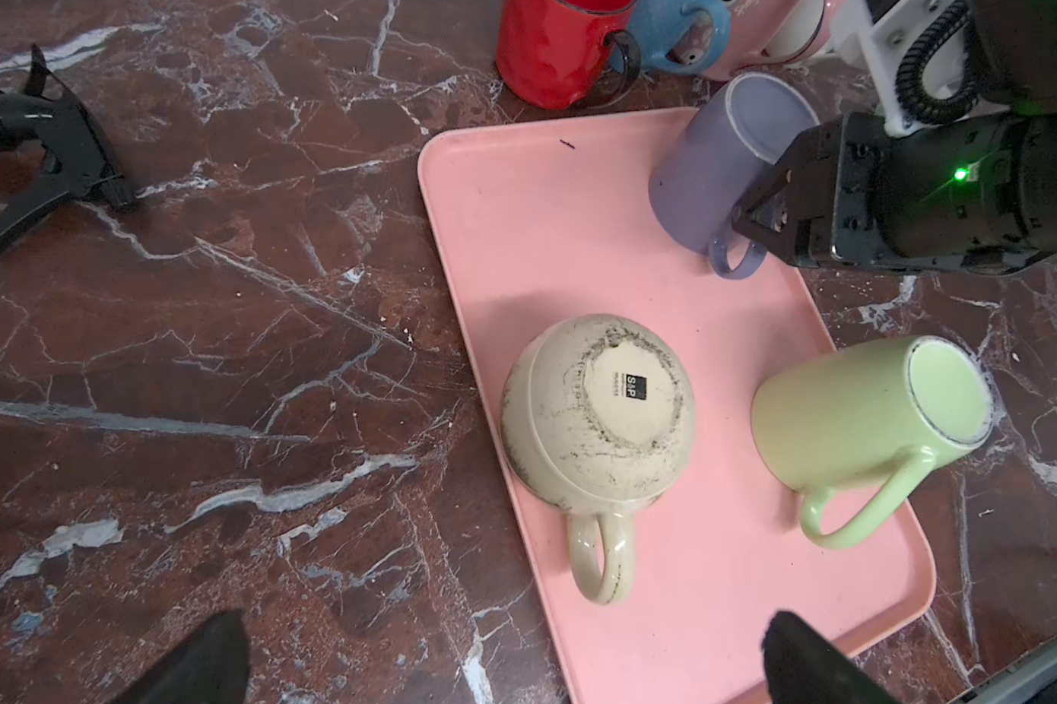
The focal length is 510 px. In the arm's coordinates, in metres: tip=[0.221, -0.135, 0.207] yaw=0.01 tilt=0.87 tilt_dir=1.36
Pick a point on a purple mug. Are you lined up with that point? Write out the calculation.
Purple mug: pixel (739, 134)
Going straight down, the gripper lands at: (412, 599)
Offset right in the picture ≈ 0.175 m
Offset up in the picture ≈ 0.245 m
Picture right, in the arm's axes = (cos(yaw), sin(yaw)) = (cos(0.01), sin(0.01)) = (1.000, 0.010)
Picture up, in the arm's axes = (-sin(yaw), cos(yaw)) = (-0.010, 1.000)
Move = offset right · picture right + offset up · picture up = 0.175 · (1.000, 0.010) + 0.245 · (-0.010, 1.000) = (0.173, 0.247) m
Goal = tip + move = (0.221, -0.135) + (0.173, 0.247) = (0.394, 0.112) m
Distance to move = √(0.173² + 0.247²) = 0.302 m
Lined up (within 0.02 m)? 0.302 ≥ 0.02, so no
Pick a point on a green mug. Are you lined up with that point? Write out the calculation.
Green mug: pixel (876, 413)
Going straight down, the gripper lands at: (412, 599)
Offset right in the picture ≈ 0.234 m
Offset up in the picture ≈ 0.085 m
Picture right, in the arm's axes = (cos(yaw), sin(yaw)) = (cos(0.01), sin(0.01)) = (1.000, 0.010)
Picture up, in the arm's axes = (-sin(yaw), cos(yaw)) = (-0.010, 1.000)
Move = offset right · picture right + offset up · picture up = 0.234 · (1.000, 0.010) + 0.085 · (-0.010, 1.000) = (0.233, 0.087) m
Goal = tip + move = (0.221, -0.135) + (0.233, 0.087) = (0.454, -0.048) m
Distance to move = √(0.233² + 0.087²) = 0.249 m
Lined up (within 0.02 m)? 0.249 ≥ 0.02, so no
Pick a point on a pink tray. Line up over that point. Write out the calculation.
Pink tray: pixel (557, 245)
Going straight down, the gripper lands at: (412, 599)
Offset right in the picture ≈ 0.087 m
Offset up in the picture ≈ 0.213 m
Picture right, in the arm's axes = (cos(yaw), sin(yaw)) = (cos(0.01), sin(0.01)) = (1.000, 0.010)
Picture up, in the arm's axes = (-sin(yaw), cos(yaw)) = (-0.010, 1.000)
Move = offset right · picture right + offset up · picture up = 0.087 · (1.000, 0.010) + 0.213 · (-0.010, 1.000) = (0.085, 0.214) m
Goal = tip + move = (0.221, -0.135) + (0.085, 0.214) = (0.306, 0.079) m
Distance to move = √(0.085² + 0.214²) = 0.230 m
Lined up to begin with (within 0.02 m)? 0.230 ≥ 0.02, so no
